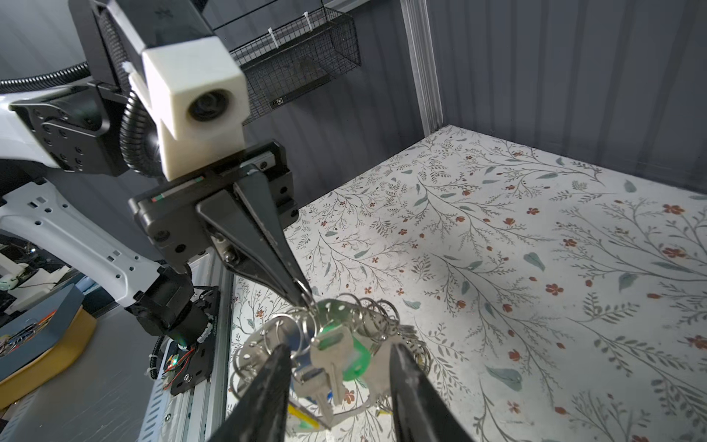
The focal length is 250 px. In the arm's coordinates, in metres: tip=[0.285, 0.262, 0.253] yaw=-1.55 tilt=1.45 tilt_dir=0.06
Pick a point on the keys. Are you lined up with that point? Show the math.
Keys: at (332, 355)
Spot straight below the gripper: below the image
Gap right in the image ≈ -0.016 m
Gap up in the image ≈ 0.020 m
Image right, in the arm's axes = (cos(yaw), sin(yaw)) = (cos(-1.55), sin(-1.55)) = (0.021, -1.000)
Image up, in the arm's axes = (-sin(yaw), cos(yaw)) = (1.000, 0.021)
Move = gap right * image right + gap up * image up = -0.016 * (0.021, -1.000) + 0.020 * (1.000, 0.021) = (0.020, 0.016) m
New position = tip + move = (0.285, 0.262) + (0.020, 0.016) = (0.305, 0.278) m
Distance to move = sqrt(0.020^2 + 0.016^2) = 0.026 m
Lined up (within 0.02 m)? 0.026 >= 0.02, so no
